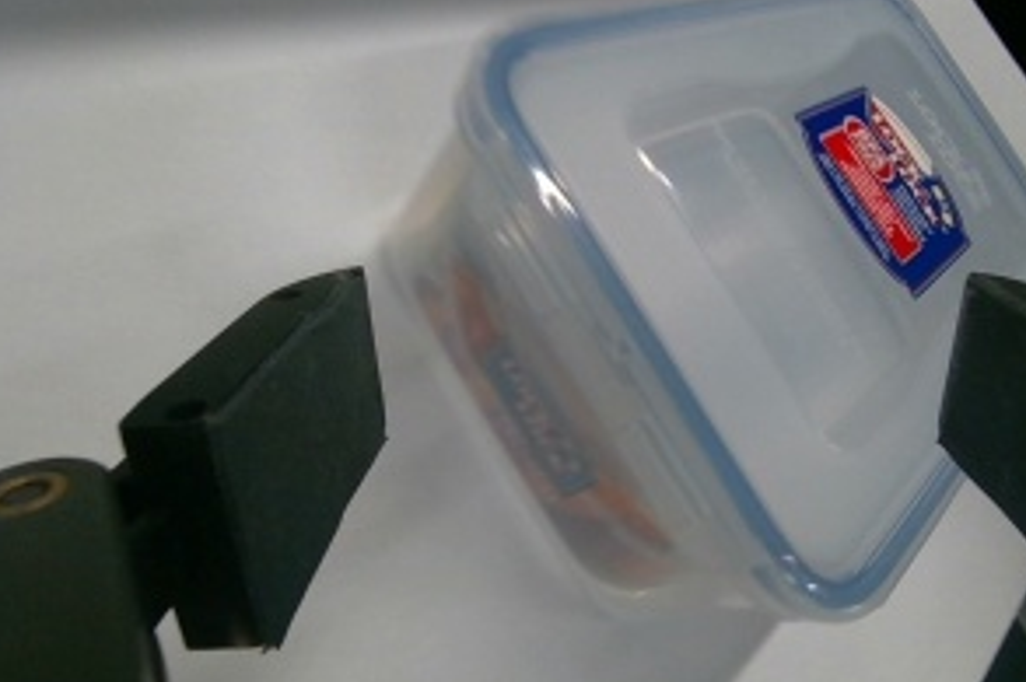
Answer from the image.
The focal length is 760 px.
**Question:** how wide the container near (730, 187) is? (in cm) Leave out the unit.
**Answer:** 12.0

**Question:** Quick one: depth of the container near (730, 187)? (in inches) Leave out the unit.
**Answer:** 5.9

